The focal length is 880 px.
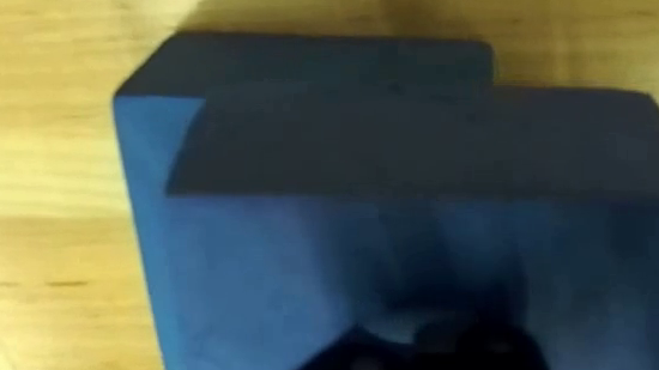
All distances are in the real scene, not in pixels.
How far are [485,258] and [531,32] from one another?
80 millimetres

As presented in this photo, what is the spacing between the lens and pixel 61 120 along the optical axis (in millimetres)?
222

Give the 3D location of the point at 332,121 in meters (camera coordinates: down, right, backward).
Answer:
(-0.010, 0.001, -0.143)

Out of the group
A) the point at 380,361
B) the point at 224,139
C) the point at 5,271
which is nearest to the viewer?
the point at 380,361

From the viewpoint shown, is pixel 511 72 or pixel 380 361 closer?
pixel 380 361

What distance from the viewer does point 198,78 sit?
182 mm

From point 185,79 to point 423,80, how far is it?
1.89 inches

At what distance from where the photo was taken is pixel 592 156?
13.1cm

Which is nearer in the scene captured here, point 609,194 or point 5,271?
point 609,194

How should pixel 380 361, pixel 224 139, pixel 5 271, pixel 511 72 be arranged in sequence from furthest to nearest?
pixel 5 271 → pixel 511 72 → pixel 224 139 → pixel 380 361

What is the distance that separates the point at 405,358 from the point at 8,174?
0.476ft

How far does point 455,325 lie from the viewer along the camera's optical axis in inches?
5.14

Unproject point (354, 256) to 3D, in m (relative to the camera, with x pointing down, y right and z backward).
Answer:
(0.011, 0.004, -0.129)

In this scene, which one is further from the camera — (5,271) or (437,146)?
(5,271)

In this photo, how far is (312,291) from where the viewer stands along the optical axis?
133 mm

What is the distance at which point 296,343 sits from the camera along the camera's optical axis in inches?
5.40

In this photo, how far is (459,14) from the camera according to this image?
0.625ft

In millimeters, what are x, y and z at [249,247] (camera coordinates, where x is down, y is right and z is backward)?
(9, -11, -130)

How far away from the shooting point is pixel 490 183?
0.125 meters

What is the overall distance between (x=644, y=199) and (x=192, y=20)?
0.387 ft

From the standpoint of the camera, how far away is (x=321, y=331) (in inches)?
5.34

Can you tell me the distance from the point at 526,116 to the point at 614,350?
0.131 feet

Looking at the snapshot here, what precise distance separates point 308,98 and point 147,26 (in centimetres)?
7.1
